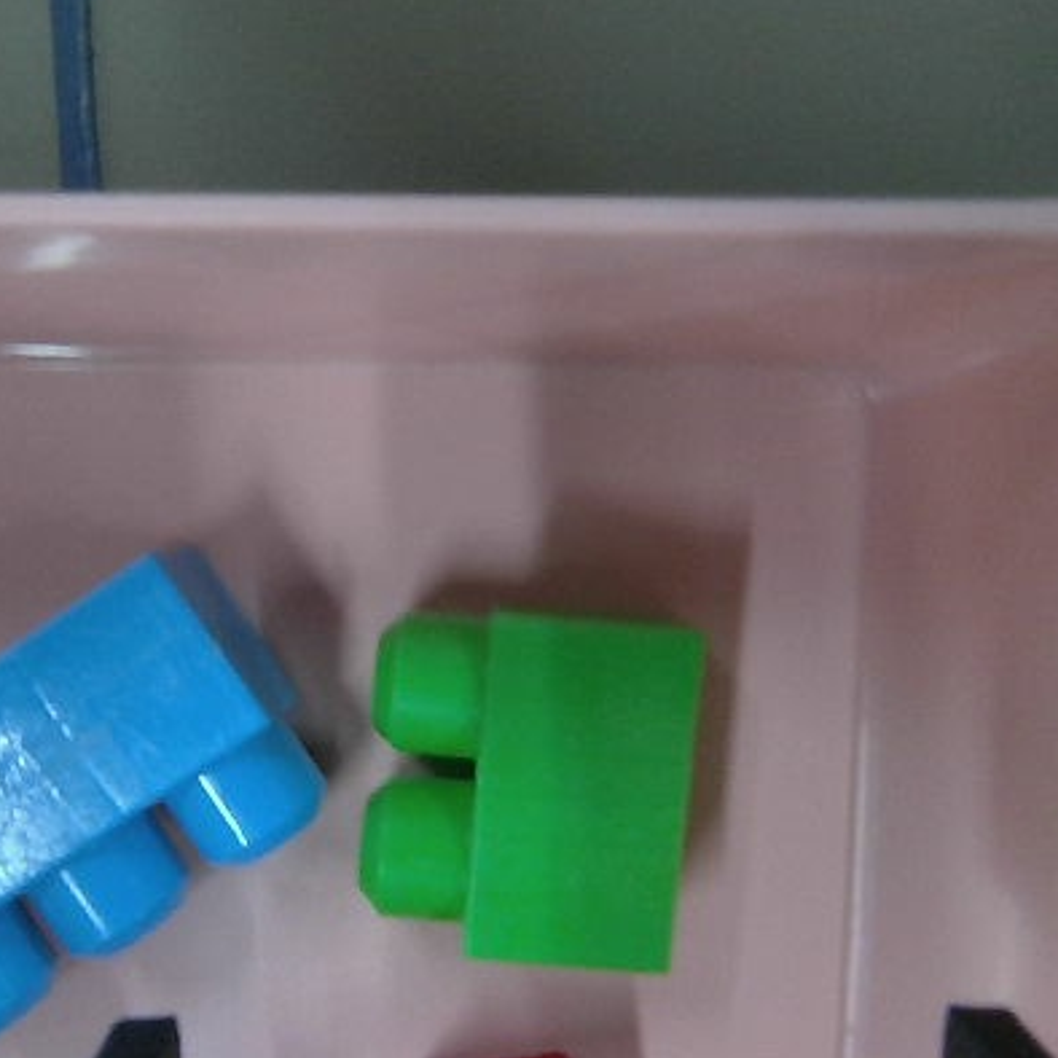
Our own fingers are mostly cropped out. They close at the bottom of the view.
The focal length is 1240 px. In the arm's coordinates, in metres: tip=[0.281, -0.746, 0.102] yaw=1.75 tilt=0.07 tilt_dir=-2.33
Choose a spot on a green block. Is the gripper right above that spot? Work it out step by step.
Green block: pixel (554, 852)
Going straight down, the gripper lands at: (547, 904)
Offset right in the image ≈ 0.002 m
Offset up in the image ≈ 0.010 m
Image right, in the arm's axes = (cos(yaw), sin(yaw)) = (cos(1.75), sin(1.75)) = (-0.178, 0.984)
Image up, in the arm's axes = (-sin(yaw), cos(yaw)) = (-0.984, -0.178)
Move = offset right * image right + offset up * image up = 0.002 * (-0.178, 0.984) + 0.010 * (-0.984, -0.178) = (-0.010, 0.000) m
Goal = tip + move = (0.281, -0.746) + (-0.010, 0.000) = (0.271, -0.746) m
Length of the move = sqrt((-0.010)^2 + 0.000^2) = 0.010 m
Lined up (within 0.02 m)? 0.010 < 0.02, so yes
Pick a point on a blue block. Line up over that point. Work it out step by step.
Blue block: pixel (12, 798)
Going straight down, the gripper lands at: (547, 904)
Offset right in the image ≈ -0.094 m
Offset up in the image ≈ 0.022 m
Image right, in the arm's axes = (cos(yaw), sin(yaw)) = (cos(1.75), sin(1.75)) = (-0.178, 0.984)
Image up, in the arm's axes = (-sin(yaw), cos(yaw)) = (-0.984, -0.178)
Move = offset right * image right + offset up * image up = -0.094 * (-0.178, 0.984) + 0.022 * (-0.984, -0.178) = (-0.005, -0.096) m
Goal = tip + move = (0.281, -0.746) + (-0.005, -0.096) = (0.276, -0.842) m
Length of the move = sqrt((-0.005)^2 + (-0.096)^2) = 0.096 m
Lined up before moving (within 0.02 m)? 0.096 >= 0.02, so no
